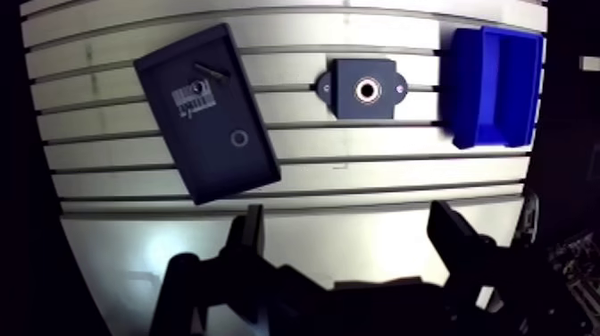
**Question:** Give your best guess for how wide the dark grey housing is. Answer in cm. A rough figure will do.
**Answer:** 8 cm

